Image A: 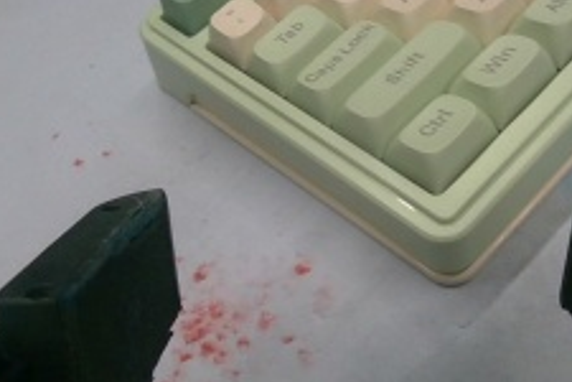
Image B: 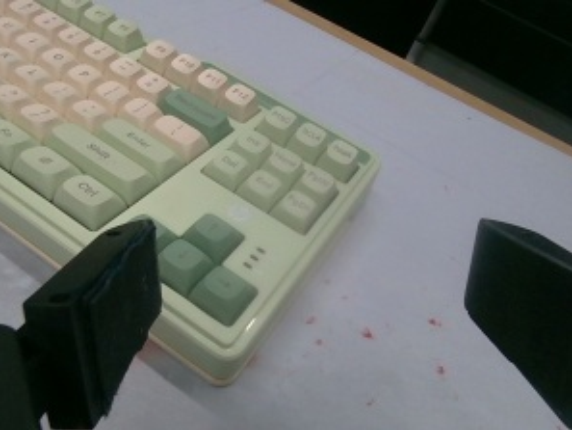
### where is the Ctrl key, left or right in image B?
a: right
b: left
b

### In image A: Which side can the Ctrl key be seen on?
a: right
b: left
a

